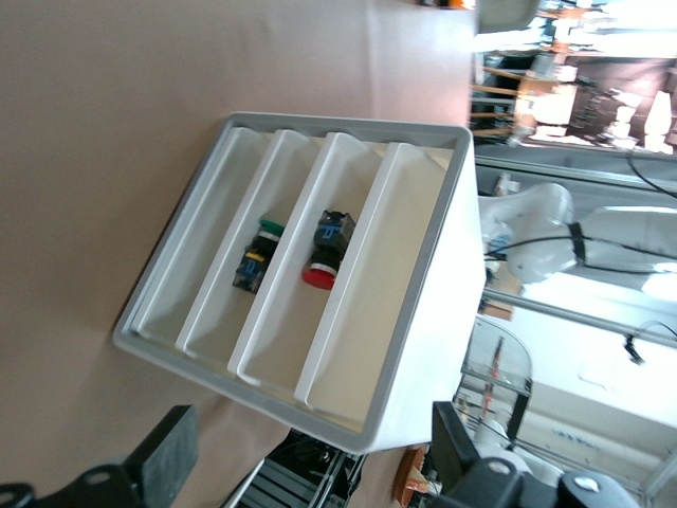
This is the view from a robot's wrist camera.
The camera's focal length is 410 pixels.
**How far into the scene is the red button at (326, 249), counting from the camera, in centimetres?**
The depth is 41cm.

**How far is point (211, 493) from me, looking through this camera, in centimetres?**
About 65cm from the camera.

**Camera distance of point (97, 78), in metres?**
Looks like 0.35m.

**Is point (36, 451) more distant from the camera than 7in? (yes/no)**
yes

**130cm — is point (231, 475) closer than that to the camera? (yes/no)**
yes

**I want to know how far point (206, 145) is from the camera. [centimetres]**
It's 47cm away.

